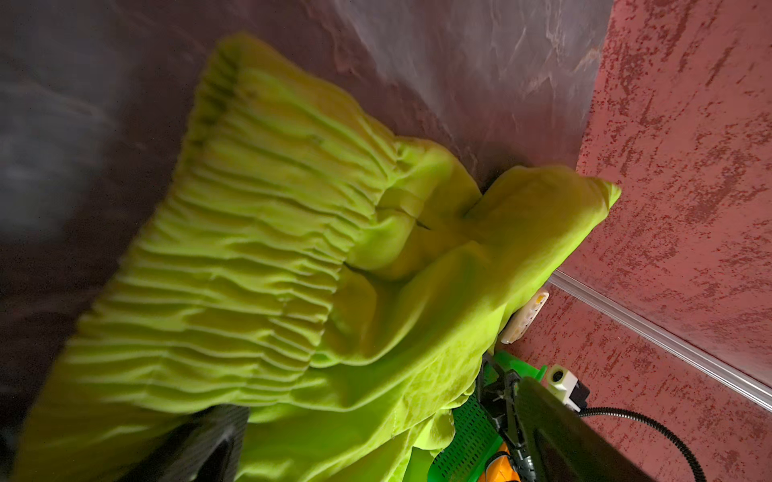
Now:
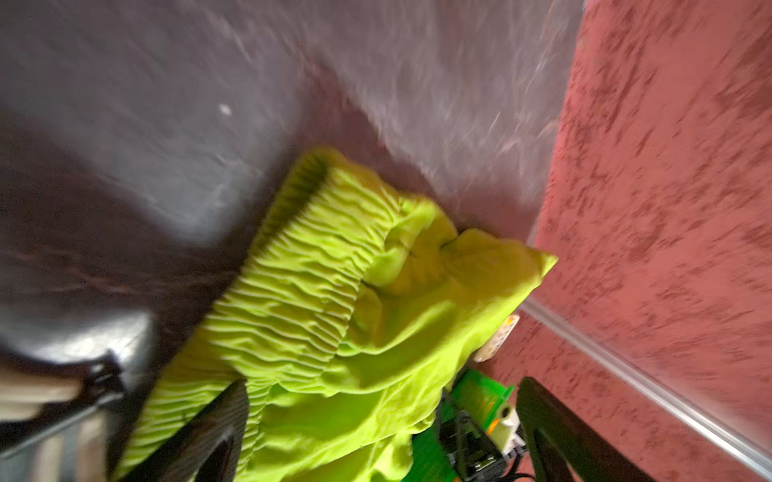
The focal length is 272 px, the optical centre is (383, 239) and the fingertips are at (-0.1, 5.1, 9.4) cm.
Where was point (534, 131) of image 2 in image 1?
[570, 65]
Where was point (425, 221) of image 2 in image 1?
[438, 179]
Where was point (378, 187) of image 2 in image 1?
[353, 119]
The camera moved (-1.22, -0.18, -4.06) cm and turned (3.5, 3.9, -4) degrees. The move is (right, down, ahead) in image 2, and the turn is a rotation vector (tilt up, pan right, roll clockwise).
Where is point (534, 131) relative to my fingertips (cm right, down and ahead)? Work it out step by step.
In image 1: (570, 65)
Lens distortion: small
Without the rotation = (570, 65) rotated by (-3.5, -3.9, 4) degrees = (548, 106)
Disparity in y = 106 - 131 = -25 px
Pixels from centre = 106 - 239 = -133 px
Depth = (focal length * move down - pixels from centre * move ahead) / disparity = (272 * (-0.18) - (-133) * (-4.06)) / (-25) = (-48.96 - 539.98) / (-25) = -588.94 / (-25) = 23.6 cm
Right of the camera: about 13.2 cm
Down from the camera: about -8.8 cm
From the fingertips = (right, down, depth) - fingertips = (13.2, -8.8, 23.6) - (-0.1, 5.1, 9.4) = (13.3, -13.9, 14.2) cm
Between the fingers? no
